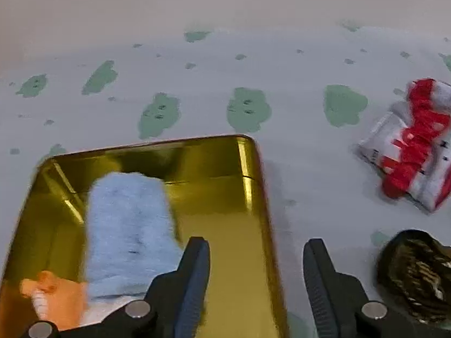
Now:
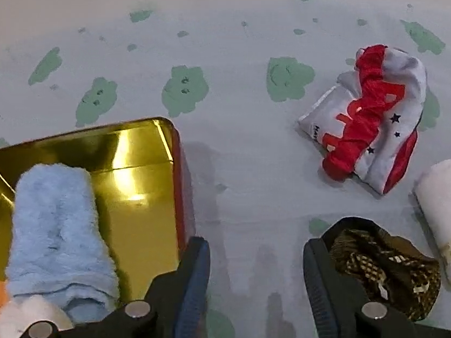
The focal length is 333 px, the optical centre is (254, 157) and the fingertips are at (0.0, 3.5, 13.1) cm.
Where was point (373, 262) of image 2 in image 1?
[429, 267]
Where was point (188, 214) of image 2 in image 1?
[272, 224]
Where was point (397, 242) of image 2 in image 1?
[448, 251]
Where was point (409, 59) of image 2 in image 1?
out of view
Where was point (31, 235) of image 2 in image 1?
[113, 239]
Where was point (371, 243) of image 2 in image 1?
[428, 251]
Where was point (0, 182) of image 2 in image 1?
[63, 187]
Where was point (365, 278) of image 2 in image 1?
[422, 281]
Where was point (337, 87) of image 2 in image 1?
[390, 115]
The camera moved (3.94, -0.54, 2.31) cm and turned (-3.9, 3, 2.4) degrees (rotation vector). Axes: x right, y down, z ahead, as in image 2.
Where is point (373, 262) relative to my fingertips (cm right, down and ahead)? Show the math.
In image 1: (429, 267)
Lens distortion: too large to triangulate
Depth ≈ 17.2 cm
Right of the camera ≈ 6.6 cm
Down from the camera ≈ 5.9 cm
From the fingertips = (right, down, depth) − fingertips = (6.6, 5.9, 17.2) − (0.0, 3.5, 13.1) = (6.6, 2.4, 4.1) cm
If I closed now, would that point be between the fingertips? no
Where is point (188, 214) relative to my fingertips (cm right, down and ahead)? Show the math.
In image 1: (272, 224)
Lens distortion: small
Without the rotation = (272, 224) rotated by (3.9, -3, -2.4) degrees = (257, 200)
Shift in x = 257 − 188 = 69 px
Pixels from centre = 257 − 254 = 3 px
Depth = (focal length × move right − pixels from centre × move ahead) ÷ shift = (333 × 3.94 − 3 × 2.31) ÷ 69 = (1312.02 − 6.93) ÷ 69 = 1305.09 ÷ 69 = 18.9 cm
Right of the camera ≈ -3.9 cm
Down from the camera ≈ 3.3 cm
From the fingertips = (right, down, depth) − fingertips = (-3.9, 3.3, 18.9) − (0.0, 3.5, 13.1) = (-3.9, -0.2, 5.8) cm
If I closed now, would that point be between the fingertips? no
